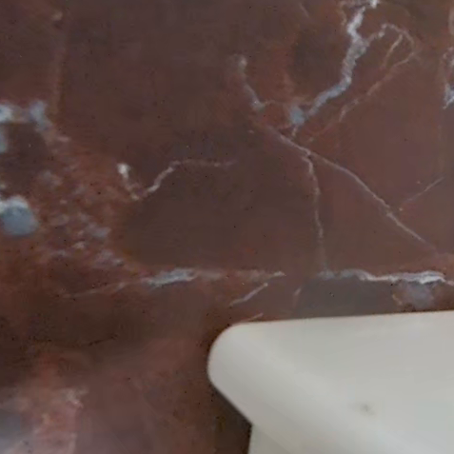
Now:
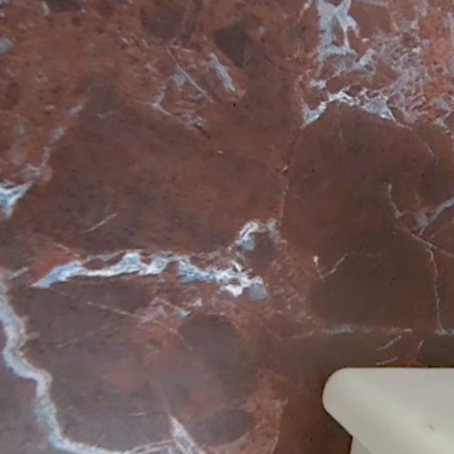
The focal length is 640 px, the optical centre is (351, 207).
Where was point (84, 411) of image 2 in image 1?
out of view
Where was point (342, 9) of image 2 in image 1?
out of view
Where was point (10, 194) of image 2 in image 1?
out of view
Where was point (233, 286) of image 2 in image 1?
out of view
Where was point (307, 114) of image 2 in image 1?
out of view
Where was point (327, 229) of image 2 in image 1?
[142, 123]
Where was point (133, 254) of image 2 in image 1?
out of view
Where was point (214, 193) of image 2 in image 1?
out of view
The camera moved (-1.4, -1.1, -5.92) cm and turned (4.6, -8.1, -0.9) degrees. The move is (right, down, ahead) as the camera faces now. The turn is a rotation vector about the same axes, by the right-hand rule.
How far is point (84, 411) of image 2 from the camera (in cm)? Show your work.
Match in image 1: out of view, so can't triangulate
Depth by eye ~ 15.1 cm
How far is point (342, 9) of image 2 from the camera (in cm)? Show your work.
Match in image 1: out of view, so can't triangulate
Depth by eye ~ 17.2 cm
